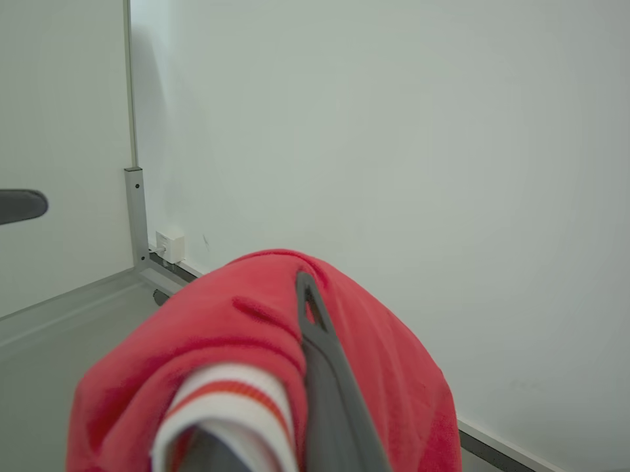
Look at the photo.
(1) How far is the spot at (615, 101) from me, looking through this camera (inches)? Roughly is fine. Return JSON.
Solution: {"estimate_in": 17}
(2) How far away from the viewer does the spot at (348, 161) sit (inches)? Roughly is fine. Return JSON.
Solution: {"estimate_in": 25}
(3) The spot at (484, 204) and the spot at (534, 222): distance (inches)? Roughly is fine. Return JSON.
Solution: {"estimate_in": 3}
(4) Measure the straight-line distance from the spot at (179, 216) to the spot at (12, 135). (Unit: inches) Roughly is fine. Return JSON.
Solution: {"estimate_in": 18}
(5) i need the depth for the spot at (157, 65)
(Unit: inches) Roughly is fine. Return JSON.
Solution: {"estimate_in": 34}
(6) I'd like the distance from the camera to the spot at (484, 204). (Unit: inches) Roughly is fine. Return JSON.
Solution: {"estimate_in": 21}
